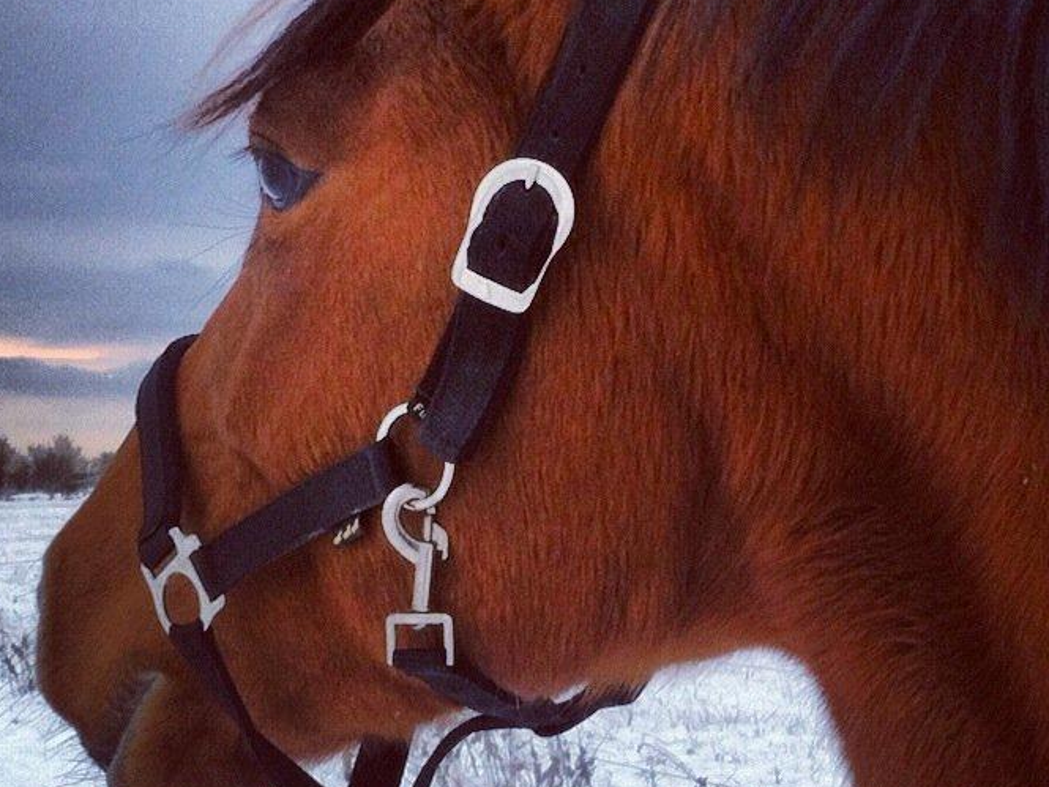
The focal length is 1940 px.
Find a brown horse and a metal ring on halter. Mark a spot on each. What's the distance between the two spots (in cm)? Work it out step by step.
Brown horse: pixel (805, 325), depth ≈ 84.3 cm
Metal ring on halter: pixel (447, 466), depth ≈ 89.6 cm
Offset across the image ≈ 17.2 cm
Depth offset = 89.6 - 84.3 = 5.3 cm
Distance = √(offset across the image² + depth offset²) = √(17.2² + 5.3²) = 18.0 cm
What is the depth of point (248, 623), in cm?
100.4
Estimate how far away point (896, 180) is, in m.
0.83
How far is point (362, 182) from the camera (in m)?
0.95
